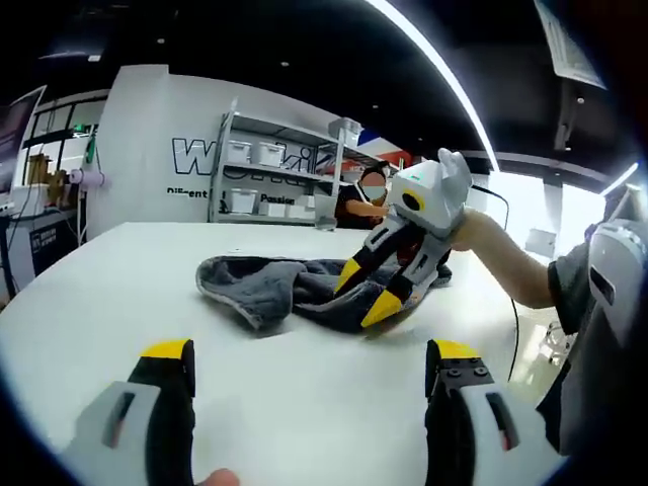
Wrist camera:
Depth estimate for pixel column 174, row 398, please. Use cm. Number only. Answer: 5.0
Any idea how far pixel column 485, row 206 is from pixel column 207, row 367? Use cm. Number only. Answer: 652.1
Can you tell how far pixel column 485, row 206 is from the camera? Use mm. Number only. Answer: 4495
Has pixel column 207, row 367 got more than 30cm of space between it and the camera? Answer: no
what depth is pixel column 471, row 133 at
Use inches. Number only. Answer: 124.5
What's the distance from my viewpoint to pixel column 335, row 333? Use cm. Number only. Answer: 23.1
